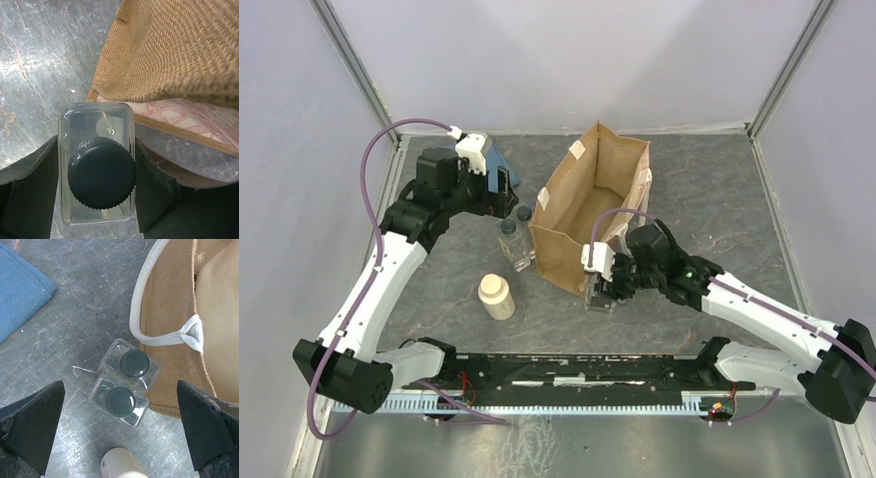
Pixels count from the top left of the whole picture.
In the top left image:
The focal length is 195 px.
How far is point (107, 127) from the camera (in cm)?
12.8
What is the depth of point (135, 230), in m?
0.29
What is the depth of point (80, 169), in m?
0.10
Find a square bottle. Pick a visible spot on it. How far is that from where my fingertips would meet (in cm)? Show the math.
Where the fingertips would meet: pixel (94, 142), depth ≈ 14.9 cm
Square bottle: pixel (97, 157), depth ≈ 10.5 cm
Forward = object depth - fingertip depth = 10.5 - 14.9 = -4.4 cm
Right of the fingertips ≈ 0.2 cm
Down from the fingertips ≈ 0.3 cm
Distance = √(forward² + right² + down²) = √((-4.4)² + 0.2² + 0.3²) = 4.4 cm
